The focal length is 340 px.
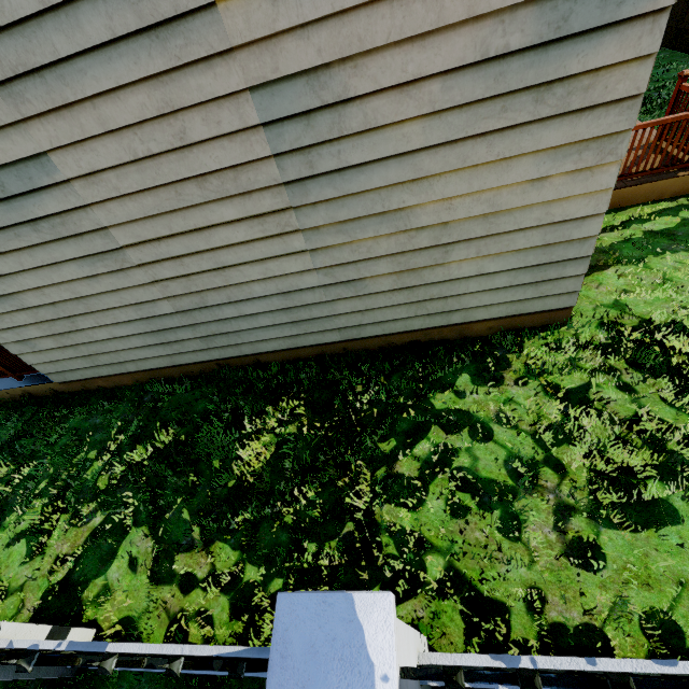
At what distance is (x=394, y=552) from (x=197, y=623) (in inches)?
78.5

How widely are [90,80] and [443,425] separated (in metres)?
4.57

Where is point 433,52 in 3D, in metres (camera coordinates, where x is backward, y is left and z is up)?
(-2.53, -0.65, 2.15)

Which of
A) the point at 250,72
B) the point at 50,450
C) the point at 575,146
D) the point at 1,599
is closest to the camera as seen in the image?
the point at 250,72

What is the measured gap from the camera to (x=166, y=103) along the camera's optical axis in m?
2.81

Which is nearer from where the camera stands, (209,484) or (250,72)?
(250,72)

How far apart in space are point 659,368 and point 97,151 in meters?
6.15

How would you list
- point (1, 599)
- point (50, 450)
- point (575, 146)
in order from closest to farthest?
point (575, 146) < point (1, 599) < point (50, 450)

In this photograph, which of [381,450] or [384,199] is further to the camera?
[381,450]

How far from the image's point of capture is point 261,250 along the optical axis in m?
3.82

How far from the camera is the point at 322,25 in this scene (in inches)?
96.2

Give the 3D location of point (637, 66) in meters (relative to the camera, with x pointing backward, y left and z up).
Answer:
(-2.56, -2.18, 2.07)

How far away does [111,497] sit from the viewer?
4.49m

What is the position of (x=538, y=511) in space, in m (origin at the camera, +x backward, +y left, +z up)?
(-3.25, -1.83, -1.58)

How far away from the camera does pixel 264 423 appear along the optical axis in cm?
457

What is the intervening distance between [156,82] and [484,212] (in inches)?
120

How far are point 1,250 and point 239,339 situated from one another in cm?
278

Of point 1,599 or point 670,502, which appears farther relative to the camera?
point 1,599

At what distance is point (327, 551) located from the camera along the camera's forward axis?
3.45 m

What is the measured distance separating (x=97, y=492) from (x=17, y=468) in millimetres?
1771

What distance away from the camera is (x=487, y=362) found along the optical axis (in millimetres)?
4438

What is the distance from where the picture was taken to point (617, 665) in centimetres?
184

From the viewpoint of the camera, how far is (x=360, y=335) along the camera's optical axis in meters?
4.79
